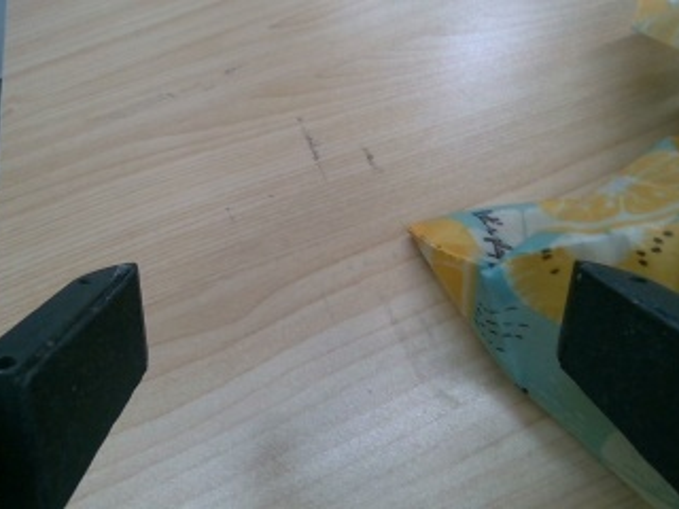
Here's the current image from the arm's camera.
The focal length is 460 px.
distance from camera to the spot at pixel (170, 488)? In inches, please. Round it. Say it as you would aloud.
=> five inches
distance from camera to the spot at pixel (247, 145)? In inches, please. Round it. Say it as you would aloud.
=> eight inches
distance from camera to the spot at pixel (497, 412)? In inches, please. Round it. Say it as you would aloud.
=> five inches
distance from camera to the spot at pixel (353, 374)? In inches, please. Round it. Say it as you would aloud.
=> six inches
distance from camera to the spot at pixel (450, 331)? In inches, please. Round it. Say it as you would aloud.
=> six inches
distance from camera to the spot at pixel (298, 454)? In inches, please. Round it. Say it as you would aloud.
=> five inches
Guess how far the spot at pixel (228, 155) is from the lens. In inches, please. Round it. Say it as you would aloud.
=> eight inches
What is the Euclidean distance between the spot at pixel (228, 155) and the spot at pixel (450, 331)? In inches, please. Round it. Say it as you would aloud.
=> five inches
